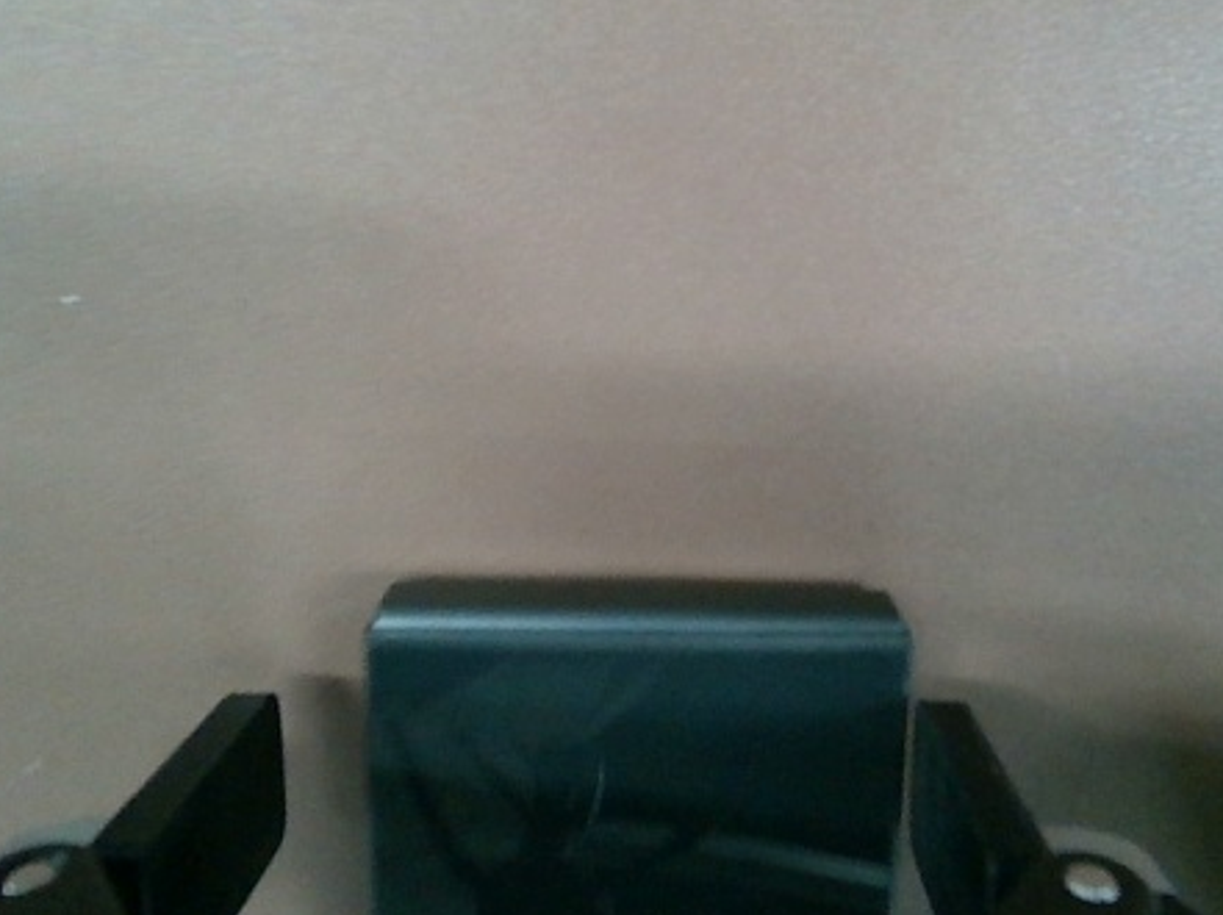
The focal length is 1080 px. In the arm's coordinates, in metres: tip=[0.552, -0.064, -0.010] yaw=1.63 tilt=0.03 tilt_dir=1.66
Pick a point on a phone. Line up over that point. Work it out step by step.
Phone: at (636, 777)
Spot straight below the gripper: (607, 727)
Gap right in the image ≈ 0.004 m
Gap up in the image ≈ 0.001 m
Image right, in the arm's axes = (cos(yaw), sin(yaw)) = (cos(1.63), sin(1.63)) = (-0.059, 0.998)
Image up, in the arm's axes = (-sin(yaw), cos(yaw)) = (-0.998, -0.059)
Move = gap right * image right + gap up * image up = 0.004 * (-0.059, 0.998) + 0.001 * (-0.998, -0.059) = (-0.001, 0.004) m
Goal = tip + move = (0.552, -0.064) + (-0.001, 0.004) = (0.551, -0.060) m
Length of the move = sqrt((-0.001)^2 + 0.004^2) = 0.004 m
Already lined up (within 0.02 m)? 0.004 < 0.02, so yes
